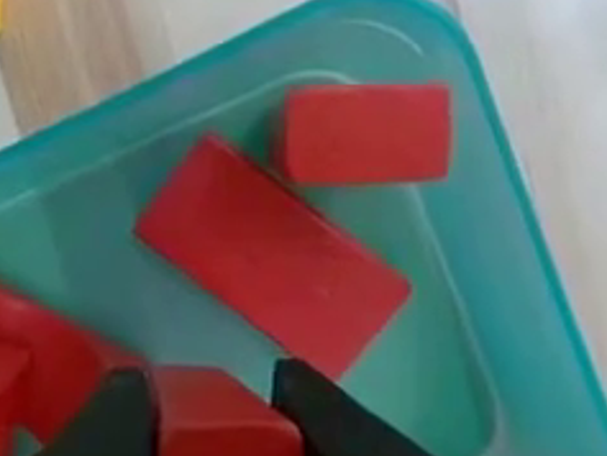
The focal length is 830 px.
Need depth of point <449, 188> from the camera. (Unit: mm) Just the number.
205

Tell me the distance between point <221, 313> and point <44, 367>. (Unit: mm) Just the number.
46

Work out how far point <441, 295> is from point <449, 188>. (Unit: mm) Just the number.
26

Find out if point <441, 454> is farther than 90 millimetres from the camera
yes

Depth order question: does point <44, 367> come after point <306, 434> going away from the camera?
yes

